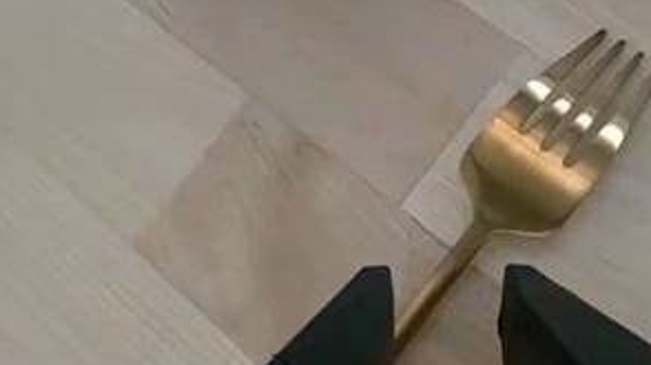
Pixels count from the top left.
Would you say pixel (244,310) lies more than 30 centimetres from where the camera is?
no
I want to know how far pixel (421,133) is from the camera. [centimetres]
approximately 16.5 centimetres
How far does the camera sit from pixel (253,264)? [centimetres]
approximately 17.1 centimetres
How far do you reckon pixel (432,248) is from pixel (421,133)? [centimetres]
approximately 2.7 centimetres
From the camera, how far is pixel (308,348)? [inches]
approximately 3.0 inches
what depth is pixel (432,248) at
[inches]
approximately 6.2 inches
